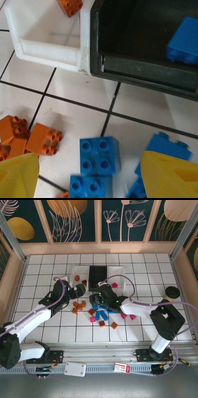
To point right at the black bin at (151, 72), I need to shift 6 cm to the right and 3 cm up.
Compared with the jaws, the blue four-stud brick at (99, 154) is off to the right.
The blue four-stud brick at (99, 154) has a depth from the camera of 14 cm.
